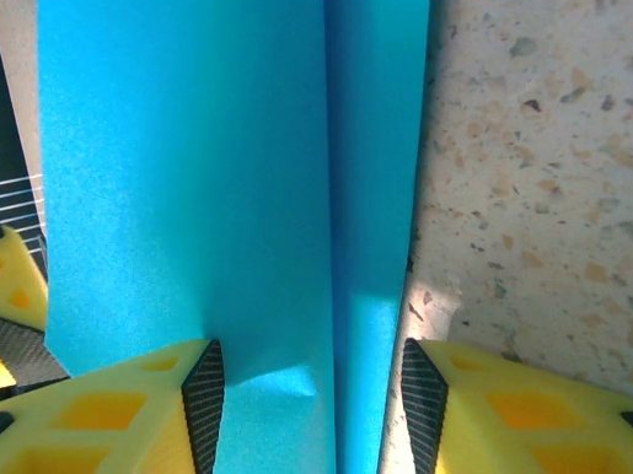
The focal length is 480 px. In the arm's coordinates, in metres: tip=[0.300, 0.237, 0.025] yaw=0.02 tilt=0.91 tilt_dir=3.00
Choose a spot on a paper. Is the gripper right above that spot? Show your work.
Paper: pixel (186, 38)
Going straight down, the gripper lands at: (364, 335)
Offset right in the image: about -0.019 m
Offset up in the image: about 0.060 m
Image right, in the arm's axes = (cos(yaw), sin(yaw)) = (cos(0.02), sin(0.02)) = (1.000, 0.020)
Image up, in the arm's axes = (-sin(yaw), cos(yaw)) = (-0.020, 1.000)
Move = offset right * image right + offset up * image up = -0.019 * (1.000, 0.020) + 0.060 * (-0.020, 1.000) = (-0.020, 0.060) m
Goal = tip + move = (0.300, 0.237) + (-0.020, 0.060) = (0.280, 0.297) m
Distance to move = sqrt((-0.020)^2 + 0.060^2) = 0.063 m
Lined up (within 0.02 m)? 0.063 >= 0.02, so no
